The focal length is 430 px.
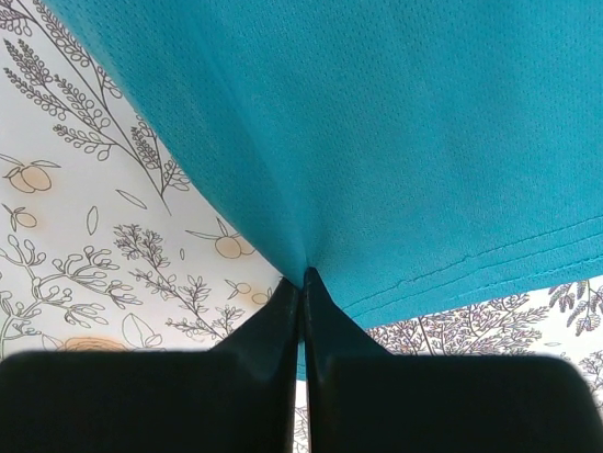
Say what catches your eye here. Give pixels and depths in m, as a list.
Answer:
- fabric [414, 115]: 0.121 m

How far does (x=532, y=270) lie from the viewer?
160 mm

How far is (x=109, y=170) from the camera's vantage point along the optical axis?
13.4 centimetres

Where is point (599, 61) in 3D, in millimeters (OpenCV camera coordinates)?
(78, -43, 110)

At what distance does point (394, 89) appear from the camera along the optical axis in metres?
0.116

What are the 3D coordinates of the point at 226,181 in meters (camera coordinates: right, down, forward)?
(-0.022, -0.013, 0.124)

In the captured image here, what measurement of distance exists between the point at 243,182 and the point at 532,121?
8.5 centimetres

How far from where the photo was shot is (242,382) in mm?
40

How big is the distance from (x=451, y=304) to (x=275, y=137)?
0.102m

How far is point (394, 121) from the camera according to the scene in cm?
12.2

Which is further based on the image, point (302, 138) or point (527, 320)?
point (527, 320)

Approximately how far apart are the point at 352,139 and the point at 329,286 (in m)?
0.060

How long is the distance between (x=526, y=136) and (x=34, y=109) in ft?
0.465

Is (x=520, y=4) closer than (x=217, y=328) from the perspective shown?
Yes

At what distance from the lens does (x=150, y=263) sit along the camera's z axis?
0.162 m

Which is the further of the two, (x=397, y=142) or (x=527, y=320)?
(x=527, y=320)

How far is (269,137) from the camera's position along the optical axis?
12.3 cm

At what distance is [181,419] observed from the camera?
0.031 metres
